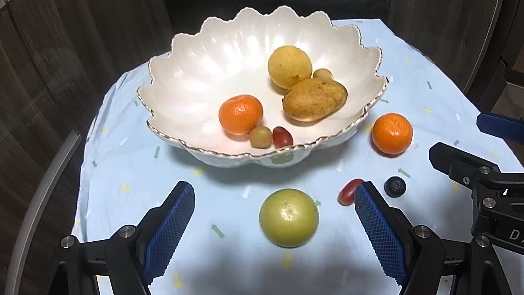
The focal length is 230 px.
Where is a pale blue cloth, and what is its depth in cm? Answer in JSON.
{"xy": [235, 294], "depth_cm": 14.7}
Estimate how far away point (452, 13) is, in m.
0.403
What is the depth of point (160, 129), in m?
0.195
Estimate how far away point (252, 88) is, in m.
0.311
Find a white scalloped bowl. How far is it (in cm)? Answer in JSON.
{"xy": [216, 64], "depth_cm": 33.2}
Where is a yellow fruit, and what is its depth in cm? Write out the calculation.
Position in the image: (291, 66)
Endpoints: (269, 75), (307, 55)
Size in the image = sqrt((307 - 269)^2 + (75 - 55)^2) = 43 px
True size: about 5.1 cm
Distance = focal length * true size / size in the image = 230 * 5.1 / 43 = 27.3 cm
